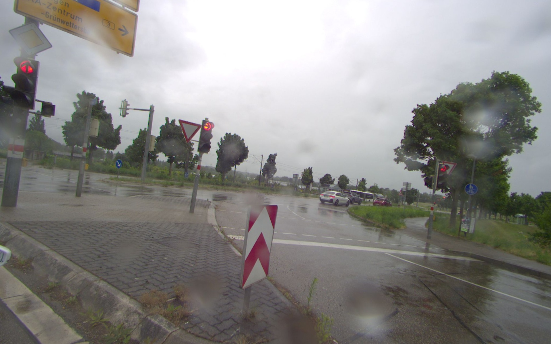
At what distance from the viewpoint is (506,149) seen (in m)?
16.1

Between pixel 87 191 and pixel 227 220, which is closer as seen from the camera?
pixel 227 220

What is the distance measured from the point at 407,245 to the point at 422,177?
741 inches

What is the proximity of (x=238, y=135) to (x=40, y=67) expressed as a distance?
44647 millimetres

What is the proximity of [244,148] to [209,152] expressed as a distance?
4098cm

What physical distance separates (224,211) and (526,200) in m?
98.9

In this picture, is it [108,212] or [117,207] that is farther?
[117,207]

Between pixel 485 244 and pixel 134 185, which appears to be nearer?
pixel 485 244

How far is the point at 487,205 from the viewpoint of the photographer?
60108 millimetres

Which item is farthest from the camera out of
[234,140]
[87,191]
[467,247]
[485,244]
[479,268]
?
[234,140]

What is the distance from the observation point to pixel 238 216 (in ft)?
39.0

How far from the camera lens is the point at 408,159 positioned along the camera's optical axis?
812 inches

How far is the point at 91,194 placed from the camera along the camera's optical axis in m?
11.7

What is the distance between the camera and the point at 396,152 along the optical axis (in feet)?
69.1

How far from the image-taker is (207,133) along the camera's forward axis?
1004cm

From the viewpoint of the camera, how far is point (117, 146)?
38886mm

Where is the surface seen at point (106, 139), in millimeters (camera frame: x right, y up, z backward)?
(-22406, 5068, -37258)

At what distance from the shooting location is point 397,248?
957 centimetres

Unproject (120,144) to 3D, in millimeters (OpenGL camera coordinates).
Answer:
(-21507, 4724, -38930)

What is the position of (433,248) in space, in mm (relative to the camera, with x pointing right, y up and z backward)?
(6033, -2578, -10928)

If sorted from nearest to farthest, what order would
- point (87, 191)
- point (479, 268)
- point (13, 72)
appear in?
point (13, 72) < point (479, 268) < point (87, 191)

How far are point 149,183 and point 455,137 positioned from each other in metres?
20.4

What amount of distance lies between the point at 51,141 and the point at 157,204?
467 centimetres
